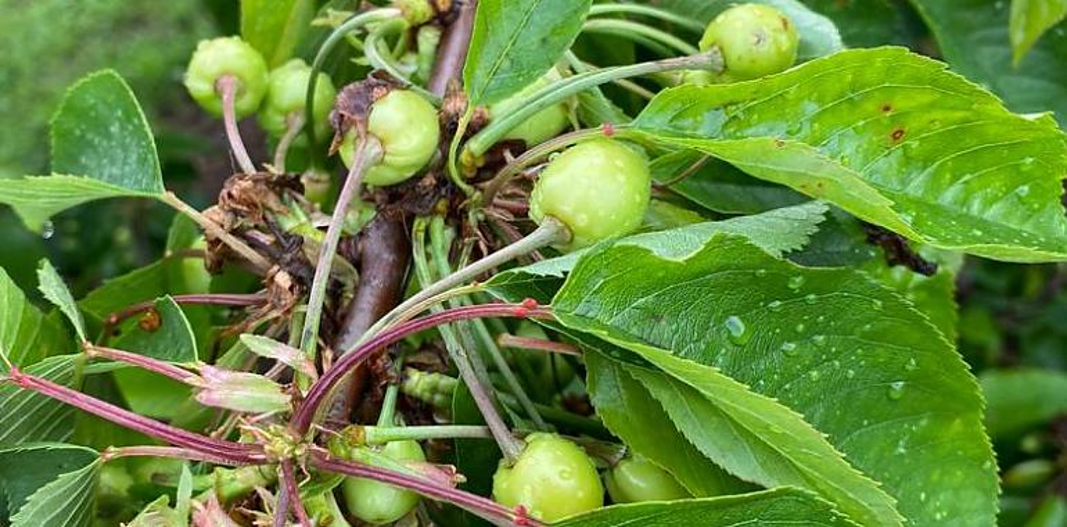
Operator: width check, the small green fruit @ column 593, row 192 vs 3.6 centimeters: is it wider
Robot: no
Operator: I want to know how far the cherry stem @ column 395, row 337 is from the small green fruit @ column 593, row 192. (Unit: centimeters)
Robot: 3.0 centimeters
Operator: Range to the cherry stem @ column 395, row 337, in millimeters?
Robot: 214 millimeters
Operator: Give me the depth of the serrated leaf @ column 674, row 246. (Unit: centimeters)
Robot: 21.6 centimeters
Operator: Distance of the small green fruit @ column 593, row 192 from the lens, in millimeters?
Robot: 220 millimeters
